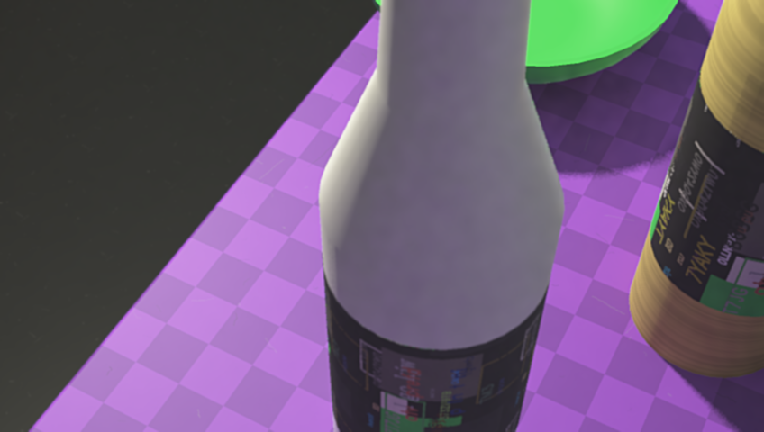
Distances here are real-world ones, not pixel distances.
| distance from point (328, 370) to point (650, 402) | 11.7cm |
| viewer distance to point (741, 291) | 34.4cm |
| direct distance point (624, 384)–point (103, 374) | 19.0cm |
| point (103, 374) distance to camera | 38.4cm |
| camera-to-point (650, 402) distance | 37.8cm |
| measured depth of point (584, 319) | 40.0cm |
